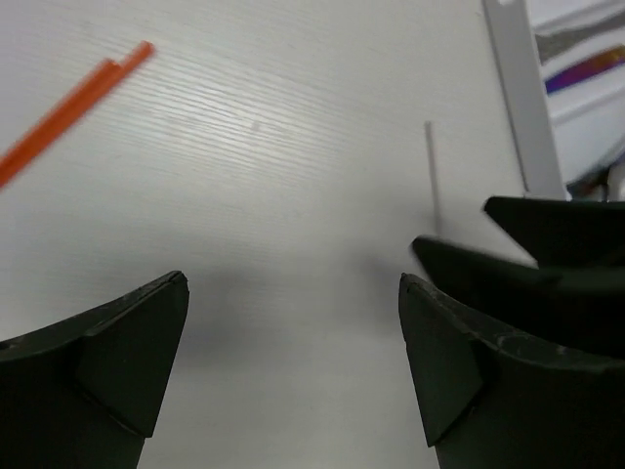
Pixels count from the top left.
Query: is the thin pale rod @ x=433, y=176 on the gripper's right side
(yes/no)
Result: Yes
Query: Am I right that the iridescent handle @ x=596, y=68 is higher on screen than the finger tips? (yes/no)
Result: Yes.
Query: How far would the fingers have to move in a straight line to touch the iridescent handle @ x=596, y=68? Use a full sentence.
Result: The iridescent handle @ x=596, y=68 sits 372 millimetres from the gripper's fingertips.
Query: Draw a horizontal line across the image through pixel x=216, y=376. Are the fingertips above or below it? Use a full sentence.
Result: The fingertips appear above pixel x=216, y=376 in the image.
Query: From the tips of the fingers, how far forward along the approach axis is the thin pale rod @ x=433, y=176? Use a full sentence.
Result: The forward offset of the thin pale rod @ x=433, y=176 from the gripper's fingertips along the approach axis is 162 millimetres.
